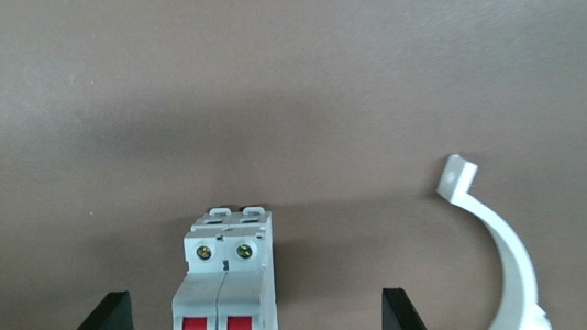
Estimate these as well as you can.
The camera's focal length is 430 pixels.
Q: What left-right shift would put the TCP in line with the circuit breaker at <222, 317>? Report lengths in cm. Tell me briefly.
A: 1.3 centimeters left.
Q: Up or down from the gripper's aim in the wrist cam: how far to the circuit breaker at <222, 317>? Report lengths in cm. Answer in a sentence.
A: That's 0.7 centimeters down, gripper frame.
